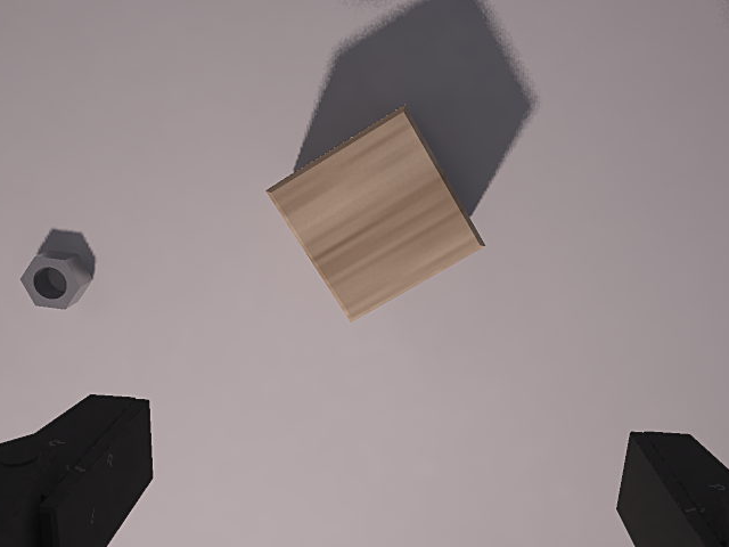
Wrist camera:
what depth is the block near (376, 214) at 0.157 meters
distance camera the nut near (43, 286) 0.206 meters
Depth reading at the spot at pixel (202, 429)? 0.221 meters
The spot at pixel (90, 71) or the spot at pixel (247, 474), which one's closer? The spot at pixel (90, 71)
